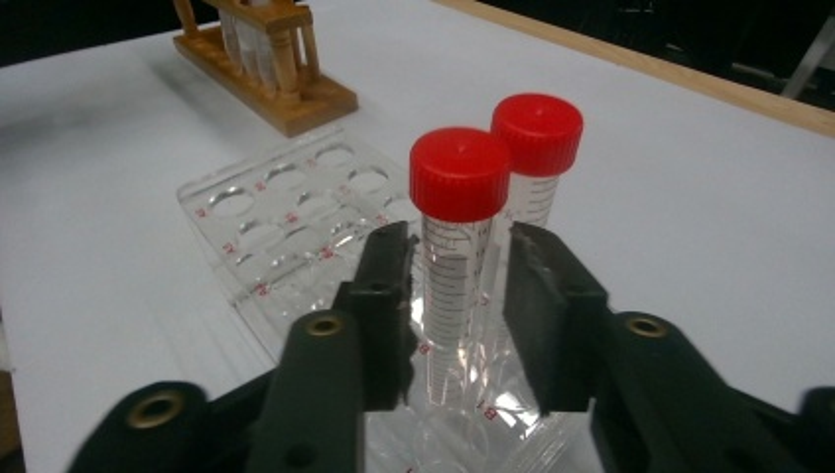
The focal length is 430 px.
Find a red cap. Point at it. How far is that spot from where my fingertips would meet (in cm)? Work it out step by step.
Where the fingertips would meet: at (450, 261), depth ≈ 11.2 cm
Red cap: at (459, 162), depth ≈ 8.4 cm
Ahead = object depth - fingertip depth = 8.4 - 11.2 = -2.8 cm
Right of the fingertips ≈ 0.0 cm
Down from the fingertips ≈ -2.1 cm
Total distance = sqrt(ahead^2 + right^2 + down^2) = sqrt((-2.8)^2 + 0.0^2 + (-2.1)^2) = 3.5 cm
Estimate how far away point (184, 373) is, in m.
0.190
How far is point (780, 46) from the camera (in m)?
1.684
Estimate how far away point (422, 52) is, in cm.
44.5
